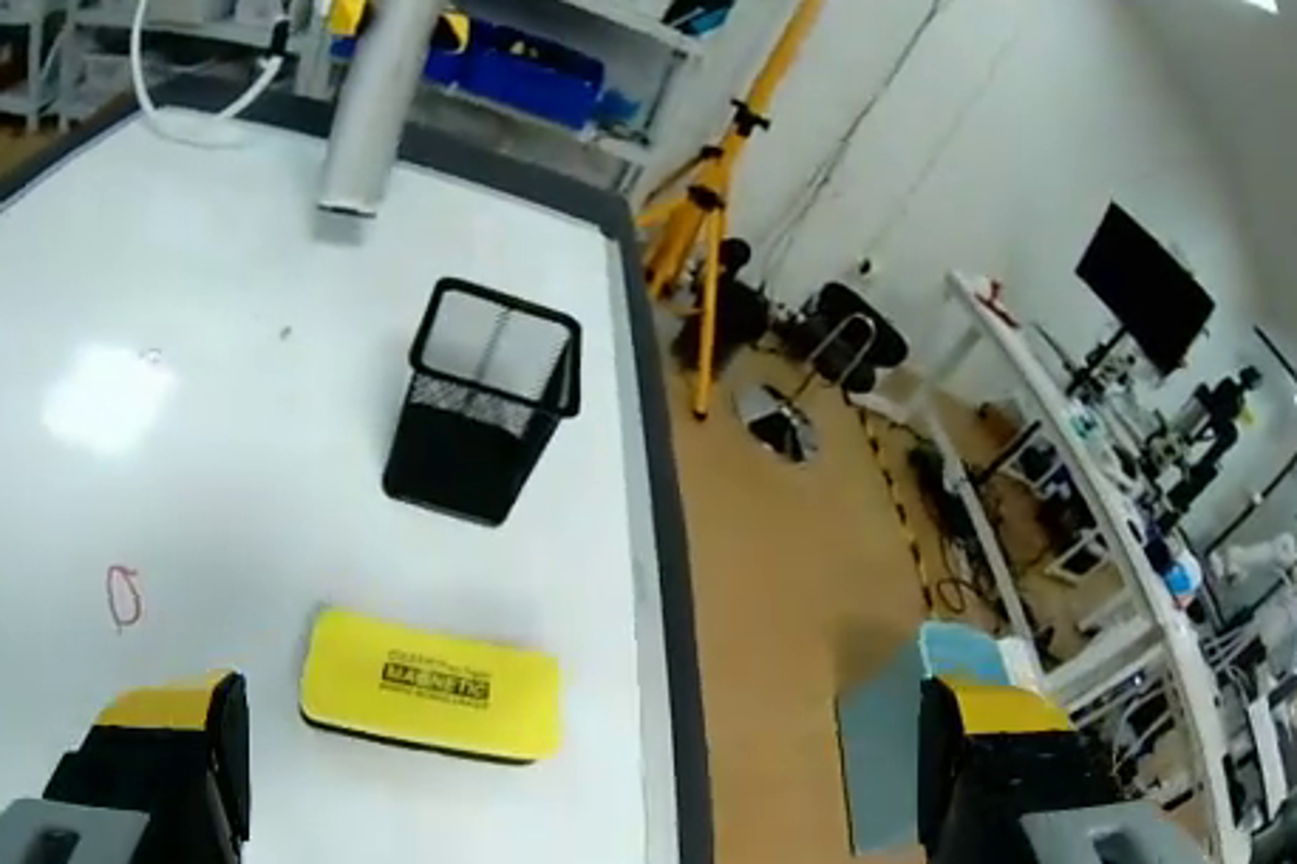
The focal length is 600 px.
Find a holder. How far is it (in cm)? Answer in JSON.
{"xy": [488, 395], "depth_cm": 25.5}
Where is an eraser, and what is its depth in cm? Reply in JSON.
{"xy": [426, 684], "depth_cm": 22.4}
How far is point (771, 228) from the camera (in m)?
2.507
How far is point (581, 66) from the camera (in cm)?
182.1
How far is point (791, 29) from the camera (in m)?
1.437
